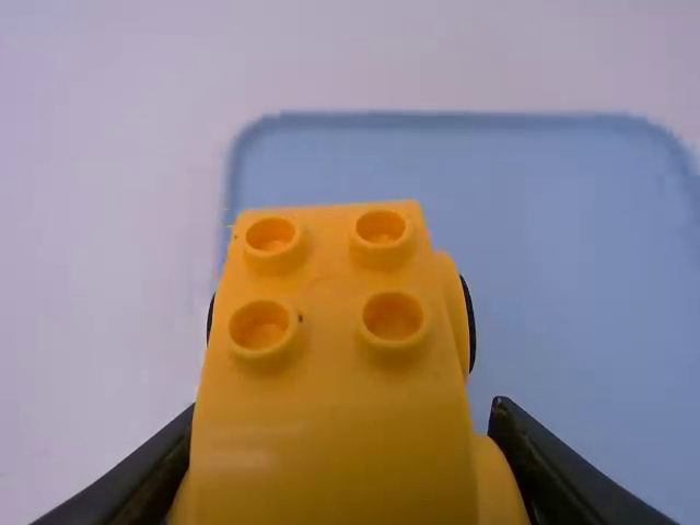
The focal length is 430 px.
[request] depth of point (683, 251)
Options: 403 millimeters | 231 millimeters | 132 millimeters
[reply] 231 millimeters
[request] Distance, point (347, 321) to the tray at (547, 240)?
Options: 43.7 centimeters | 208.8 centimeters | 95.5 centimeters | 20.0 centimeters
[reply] 20.0 centimeters
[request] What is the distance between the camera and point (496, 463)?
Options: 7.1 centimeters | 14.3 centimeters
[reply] 7.1 centimeters
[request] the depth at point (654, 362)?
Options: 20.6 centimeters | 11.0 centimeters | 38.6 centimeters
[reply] 20.6 centimeters
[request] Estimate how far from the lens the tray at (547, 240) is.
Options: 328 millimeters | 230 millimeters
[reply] 230 millimeters
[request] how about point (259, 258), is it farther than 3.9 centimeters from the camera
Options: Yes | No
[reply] Yes
